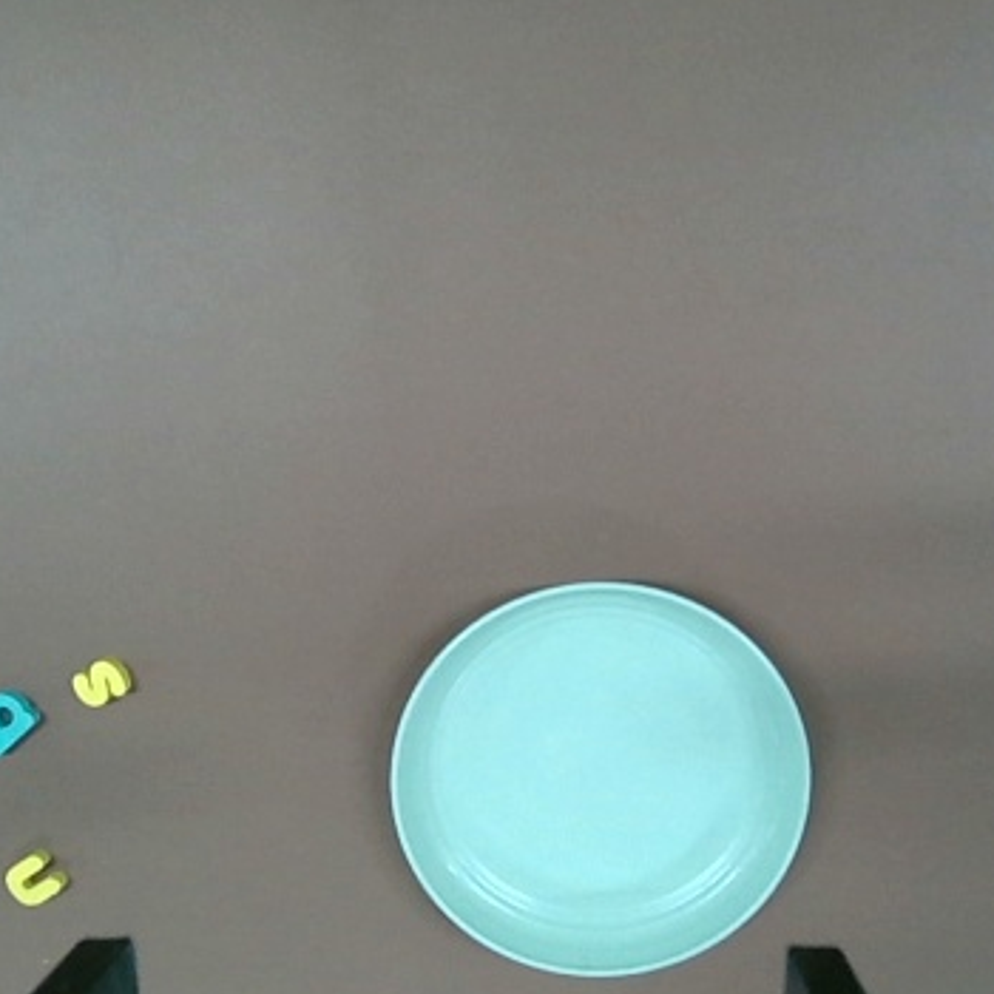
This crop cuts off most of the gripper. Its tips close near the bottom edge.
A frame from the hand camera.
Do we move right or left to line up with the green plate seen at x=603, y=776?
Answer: Right
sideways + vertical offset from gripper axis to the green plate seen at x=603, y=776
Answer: Right 44 mm, down 85 mm
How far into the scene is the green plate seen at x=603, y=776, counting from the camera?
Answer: 539 mm
